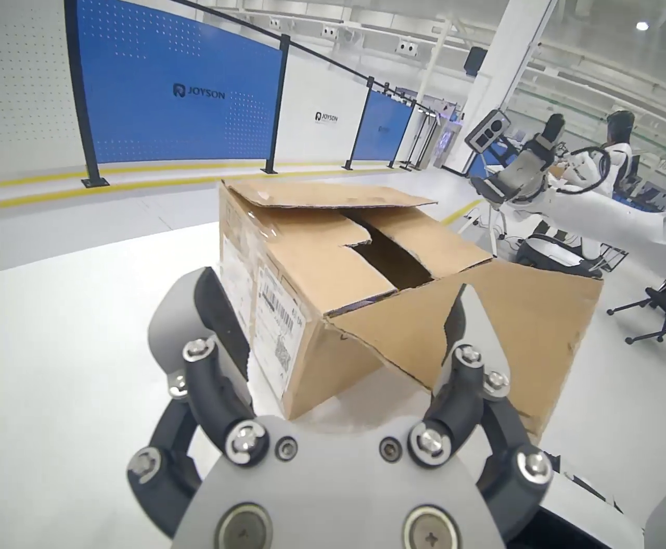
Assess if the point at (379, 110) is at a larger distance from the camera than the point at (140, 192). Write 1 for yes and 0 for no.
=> 1
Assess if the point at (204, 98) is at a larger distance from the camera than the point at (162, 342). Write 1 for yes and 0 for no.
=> 1
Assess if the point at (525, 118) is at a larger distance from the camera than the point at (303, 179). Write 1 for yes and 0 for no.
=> 1
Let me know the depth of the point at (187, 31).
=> about 1.47 m
